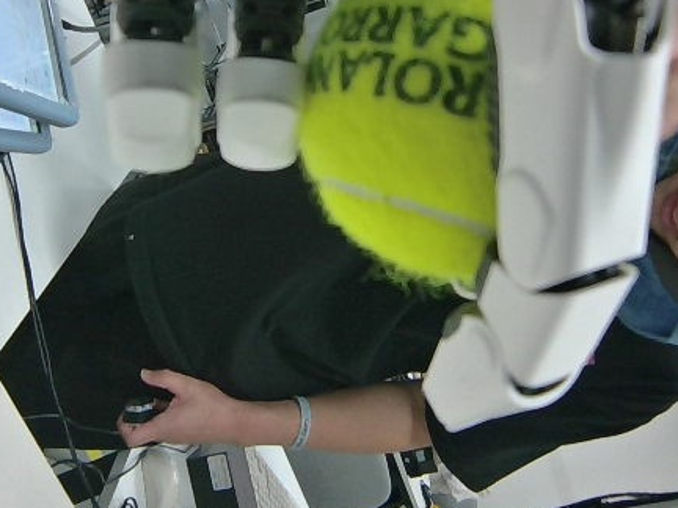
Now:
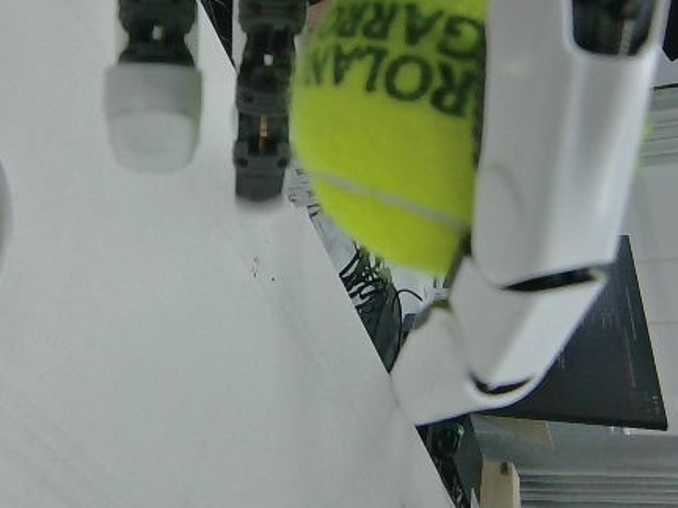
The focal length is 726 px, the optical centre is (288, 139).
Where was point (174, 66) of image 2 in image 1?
moved
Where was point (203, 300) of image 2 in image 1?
out of view
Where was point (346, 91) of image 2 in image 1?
moved
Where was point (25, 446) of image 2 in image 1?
out of view
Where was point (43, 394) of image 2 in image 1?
out of view
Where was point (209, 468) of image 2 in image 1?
out of view
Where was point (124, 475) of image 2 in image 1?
out of view
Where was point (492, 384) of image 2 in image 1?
on the gripper
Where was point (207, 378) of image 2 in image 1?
out of view
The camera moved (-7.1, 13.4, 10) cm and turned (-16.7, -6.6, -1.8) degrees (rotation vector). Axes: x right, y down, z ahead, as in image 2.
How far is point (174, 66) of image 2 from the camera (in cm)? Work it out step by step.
In image 1: it moved, so can't triangulate
Estimated depth: about 13.4 cm
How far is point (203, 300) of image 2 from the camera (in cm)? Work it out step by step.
In image 1: out of view, so can't triangulate
Estimated depth: about 57.9 cm
